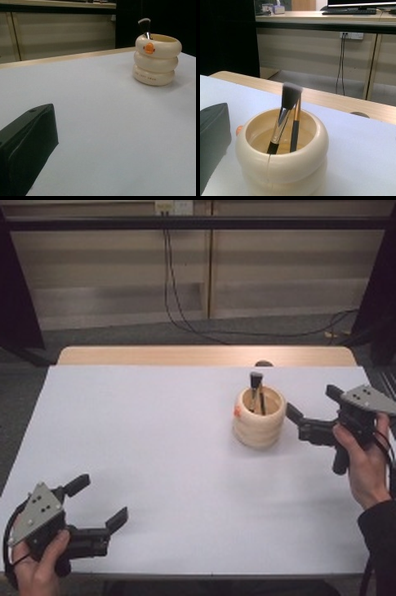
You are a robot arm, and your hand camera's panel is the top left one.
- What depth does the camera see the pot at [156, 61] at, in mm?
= 357
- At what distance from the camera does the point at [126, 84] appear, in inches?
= 15.5
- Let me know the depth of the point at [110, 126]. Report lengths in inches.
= 10.6
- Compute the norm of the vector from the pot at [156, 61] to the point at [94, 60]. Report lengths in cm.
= 21.6
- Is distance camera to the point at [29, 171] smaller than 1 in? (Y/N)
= N
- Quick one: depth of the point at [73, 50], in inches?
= 69.8
